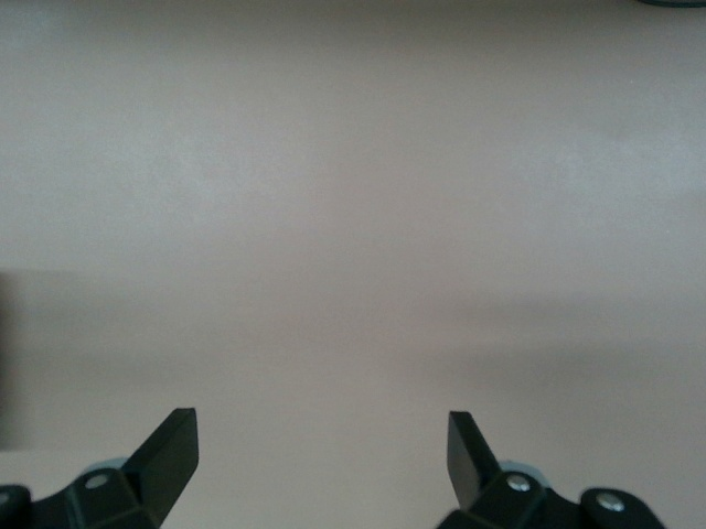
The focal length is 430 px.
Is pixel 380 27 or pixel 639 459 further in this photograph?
pixel 639 459

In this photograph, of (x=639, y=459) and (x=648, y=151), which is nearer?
(x=648, y=151)

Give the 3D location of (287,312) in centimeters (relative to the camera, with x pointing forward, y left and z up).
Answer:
(56.7, 9.1, -6.1)

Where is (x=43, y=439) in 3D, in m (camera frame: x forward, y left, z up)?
(0.592, 0.437, -0.243)

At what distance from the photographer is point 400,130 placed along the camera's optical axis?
1.772 feet

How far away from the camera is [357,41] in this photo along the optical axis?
20.88 inches

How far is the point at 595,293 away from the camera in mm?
555

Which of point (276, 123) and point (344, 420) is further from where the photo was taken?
point (344, 420)

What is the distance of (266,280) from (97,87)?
0.33 meters

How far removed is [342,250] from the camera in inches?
21.93

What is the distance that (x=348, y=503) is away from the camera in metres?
0.59

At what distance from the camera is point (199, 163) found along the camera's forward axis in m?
0.55

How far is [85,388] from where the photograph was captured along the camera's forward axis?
58.4 cm

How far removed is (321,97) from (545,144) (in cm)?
29.0

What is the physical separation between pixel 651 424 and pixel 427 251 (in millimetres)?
385

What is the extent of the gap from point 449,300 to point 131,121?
18.61 inches

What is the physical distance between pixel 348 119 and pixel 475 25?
19.5cm

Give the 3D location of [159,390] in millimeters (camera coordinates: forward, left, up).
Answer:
(582, 269, -171)

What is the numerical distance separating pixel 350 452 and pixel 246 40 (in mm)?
559

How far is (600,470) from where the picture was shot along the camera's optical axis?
578 mm

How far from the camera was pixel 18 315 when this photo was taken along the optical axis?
0.57m
